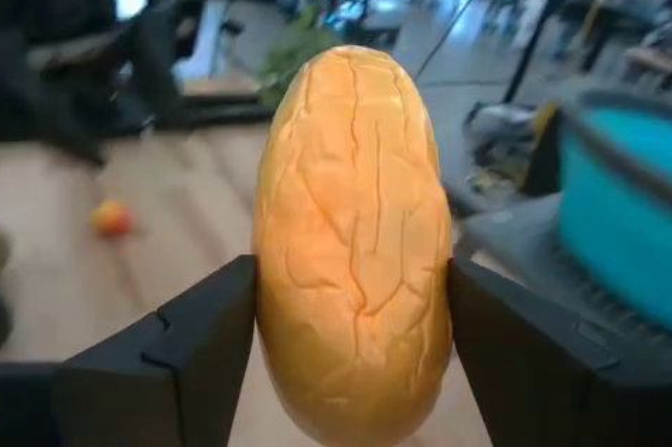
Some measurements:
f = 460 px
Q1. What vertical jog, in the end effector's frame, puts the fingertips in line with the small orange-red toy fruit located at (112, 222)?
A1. You'd move 115mm down.

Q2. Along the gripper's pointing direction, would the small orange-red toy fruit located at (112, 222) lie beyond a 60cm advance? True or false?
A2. false

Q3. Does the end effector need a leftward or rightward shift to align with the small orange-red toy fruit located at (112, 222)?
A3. Left!

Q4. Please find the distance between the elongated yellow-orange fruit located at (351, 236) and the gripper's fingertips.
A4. 17mm from the fingertips.

